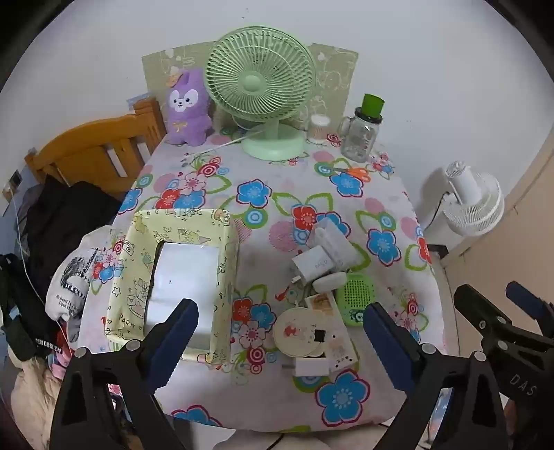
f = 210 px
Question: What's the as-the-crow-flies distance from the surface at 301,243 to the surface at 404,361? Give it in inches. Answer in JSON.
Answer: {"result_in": 12.6}

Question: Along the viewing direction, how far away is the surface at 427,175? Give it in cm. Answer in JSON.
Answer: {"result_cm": 70.1}

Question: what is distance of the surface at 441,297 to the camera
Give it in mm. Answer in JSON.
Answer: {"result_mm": 1089}

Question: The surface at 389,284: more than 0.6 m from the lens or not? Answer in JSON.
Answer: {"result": false}

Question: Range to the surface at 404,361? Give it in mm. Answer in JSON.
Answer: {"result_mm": 64}

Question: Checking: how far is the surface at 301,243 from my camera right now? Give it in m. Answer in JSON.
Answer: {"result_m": 0.381}

